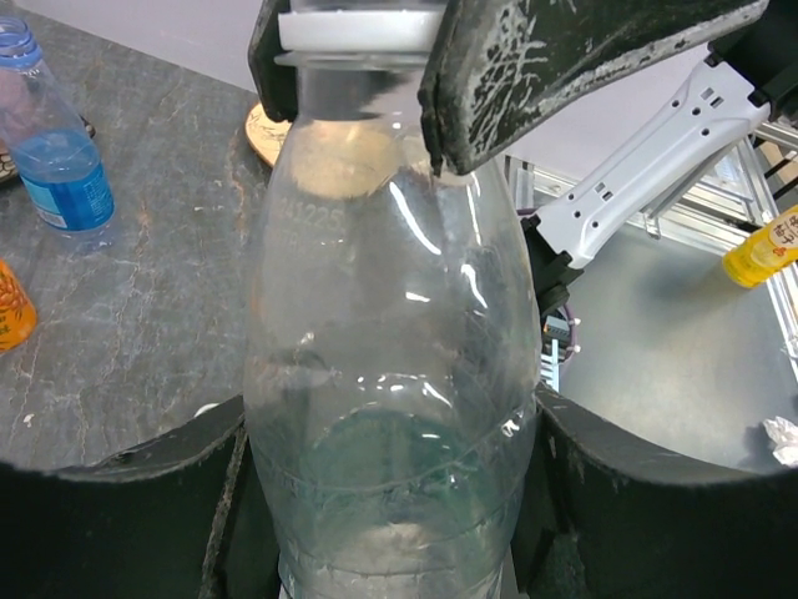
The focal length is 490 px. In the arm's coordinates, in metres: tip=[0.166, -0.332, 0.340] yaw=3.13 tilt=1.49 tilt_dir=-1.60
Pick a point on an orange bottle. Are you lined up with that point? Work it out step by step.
Orange bottle: pixel (18, 312)
Spot straight below the gripper: (400, 362)
Offset right in the image ≈ -0.264 m
Offset up in the image ≈ 0.152 m
Image right, in the arm's axes = (cos(yaw), sin(yaw)) = (cos(3.13), sin(3.13)) = (-1.000, 0.012)
Image up, in the arm's axes = (-sin(yaw), cos(yaw)) = (-0.012, -1.000)
Move = offset right × image right + offset up × image up = -0.264 × (-1.000, 0.012) + 0.152 × (-0.012, -1.000) = (0.262, -0.155) m
Target = tip + move = (0.166, -0.332) + (0.262, -0.155) = (0.428, -0.487) m
Length of the move = √(0.262² + (-0.155)²) = 0.304 m
Lined up (within 0.02 m)? 0.304 ≥ 0.02, so no
